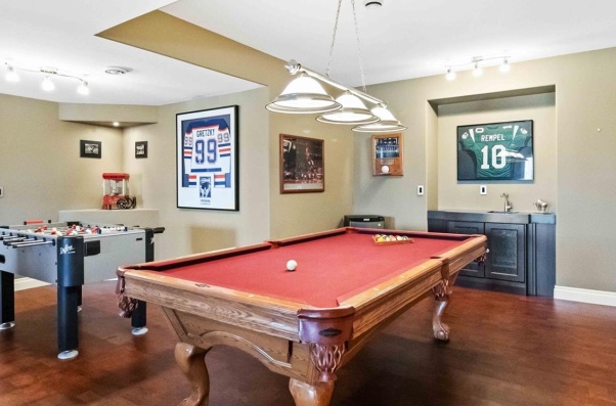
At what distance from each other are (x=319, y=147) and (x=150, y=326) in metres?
2.82

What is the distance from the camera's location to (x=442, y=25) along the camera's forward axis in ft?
11.0

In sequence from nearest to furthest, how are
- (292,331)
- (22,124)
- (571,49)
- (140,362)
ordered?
1. (292,331)
2. (140,362)
3. (571,49)
4. (22,124)

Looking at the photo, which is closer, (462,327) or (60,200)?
(462,327)

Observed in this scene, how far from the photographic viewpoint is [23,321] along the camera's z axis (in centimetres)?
356

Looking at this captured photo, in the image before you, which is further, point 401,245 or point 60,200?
point 60,200

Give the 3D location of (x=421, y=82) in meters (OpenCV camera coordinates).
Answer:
(1.43, -1.52, 4.96)

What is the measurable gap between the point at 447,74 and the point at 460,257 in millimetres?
2826

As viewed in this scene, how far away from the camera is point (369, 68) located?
4.57 m

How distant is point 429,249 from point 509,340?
39.9 inches

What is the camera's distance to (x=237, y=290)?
1619 mm

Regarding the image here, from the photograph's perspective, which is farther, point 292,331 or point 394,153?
point 394,153

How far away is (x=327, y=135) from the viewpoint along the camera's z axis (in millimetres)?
5171

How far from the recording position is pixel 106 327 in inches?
134

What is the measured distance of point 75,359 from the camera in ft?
9.12

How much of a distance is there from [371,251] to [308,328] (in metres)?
1.52

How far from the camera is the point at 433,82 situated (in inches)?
192

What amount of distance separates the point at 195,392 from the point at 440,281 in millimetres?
1461

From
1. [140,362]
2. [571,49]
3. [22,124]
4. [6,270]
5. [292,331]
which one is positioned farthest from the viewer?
[22,124]

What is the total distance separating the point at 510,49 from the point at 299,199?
108 inches

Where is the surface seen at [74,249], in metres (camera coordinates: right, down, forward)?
(-1.64, 0.32, 2.77)

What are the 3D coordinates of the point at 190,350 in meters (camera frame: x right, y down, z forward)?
(-0.58, 0.73, 1.95)

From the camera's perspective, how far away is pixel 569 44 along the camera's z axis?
381cm
